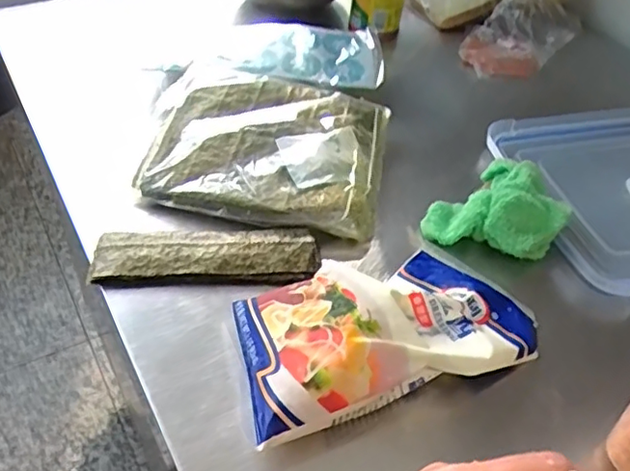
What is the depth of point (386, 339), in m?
0.422
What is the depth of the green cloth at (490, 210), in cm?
55.7
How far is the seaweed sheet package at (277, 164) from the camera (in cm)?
61.0
